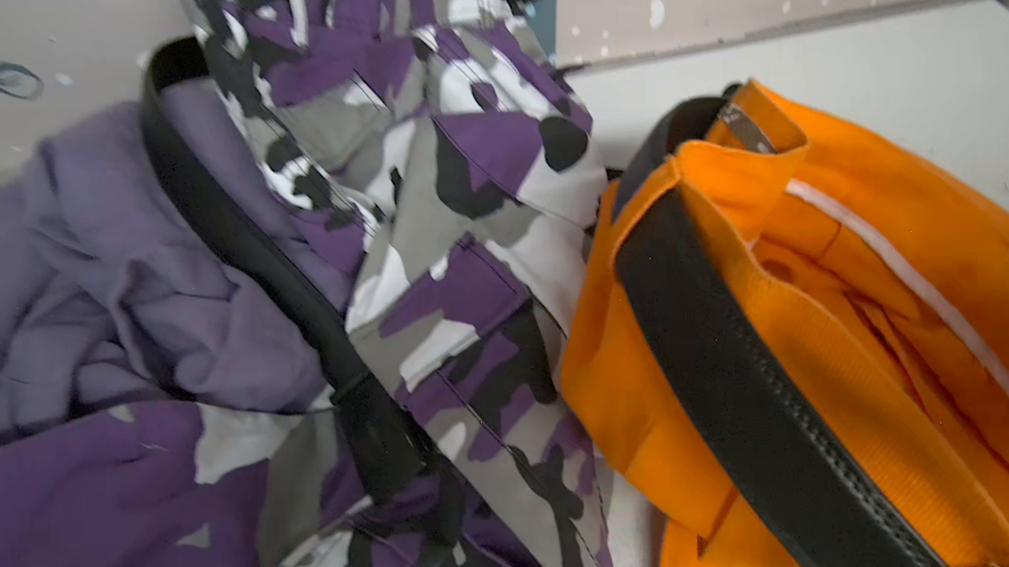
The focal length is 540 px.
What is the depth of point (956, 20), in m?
0.598
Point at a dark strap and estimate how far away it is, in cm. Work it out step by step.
Position in the image: (797, 475)
Endpoints: (722, 465), (808, 402)
Size in the image = sqrt((808 - 722)^2 + (465 - 402)^2) = 107 px
Physical size ≈ 3.2 cm
Distance = focal length * physical size / size in the image = 540 * 3.2 / 107 = 16.1 cm
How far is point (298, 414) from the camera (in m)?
0.348
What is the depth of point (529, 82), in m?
0.424
